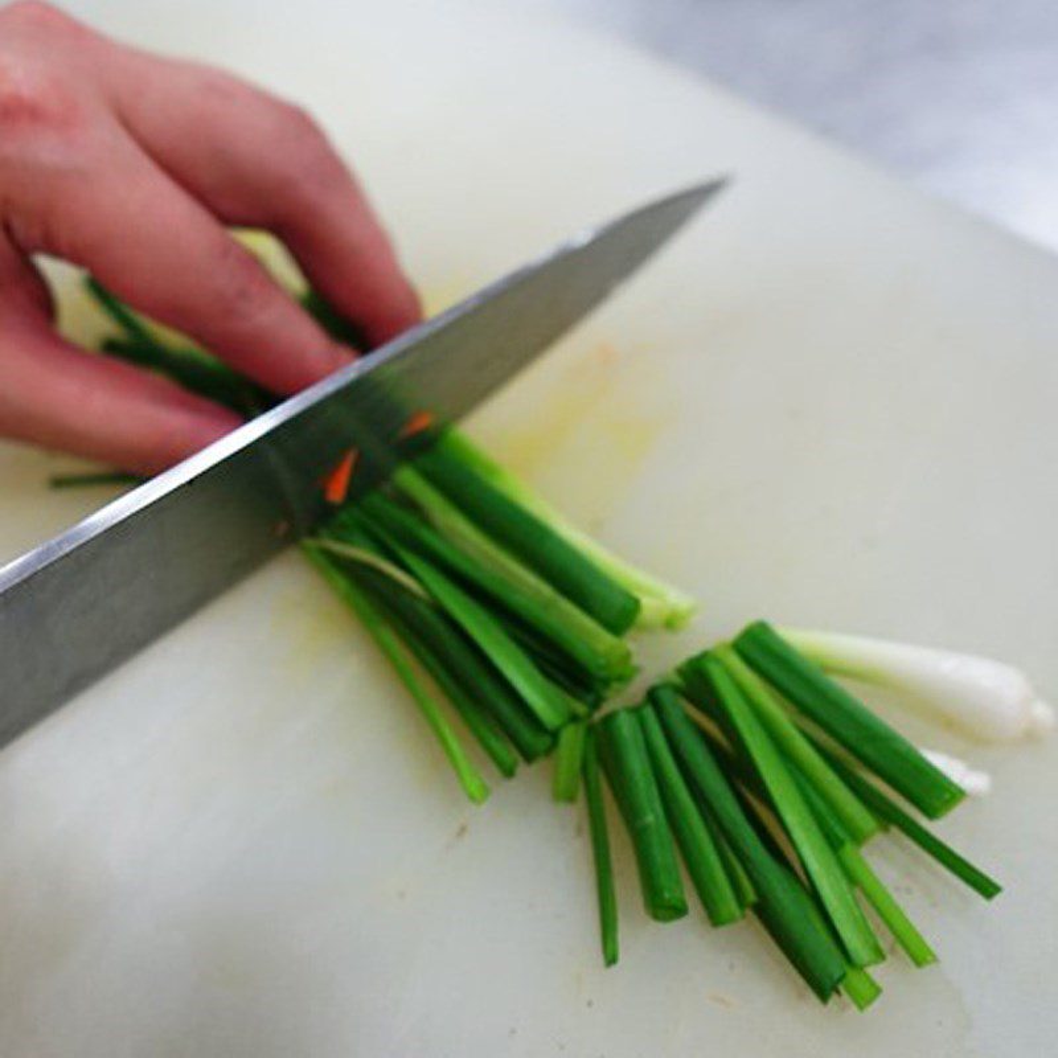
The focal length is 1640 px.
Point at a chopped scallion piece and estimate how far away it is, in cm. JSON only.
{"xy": [599, 852], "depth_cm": 29.6}
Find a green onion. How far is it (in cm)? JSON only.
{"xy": [795, 817], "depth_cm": 29.2}
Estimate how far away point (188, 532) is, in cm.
30.5
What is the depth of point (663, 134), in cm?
42.2
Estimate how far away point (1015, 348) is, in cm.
37.0
